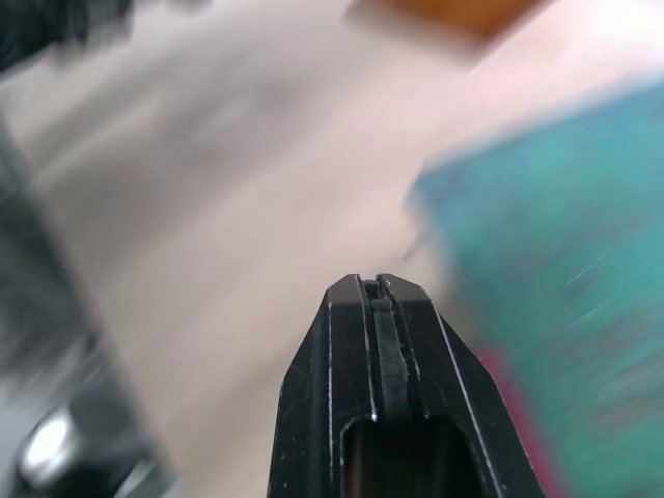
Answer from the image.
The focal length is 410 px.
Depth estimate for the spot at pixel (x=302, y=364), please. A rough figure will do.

roughly 0.07 metres

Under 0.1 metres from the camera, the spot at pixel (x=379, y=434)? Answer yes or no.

yes

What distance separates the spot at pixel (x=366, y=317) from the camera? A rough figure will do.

roughly 0.07 metres

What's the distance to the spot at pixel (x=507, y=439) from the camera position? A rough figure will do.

roughly 0.06 metres

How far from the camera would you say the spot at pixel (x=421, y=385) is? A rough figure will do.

roughly 0.06 metres

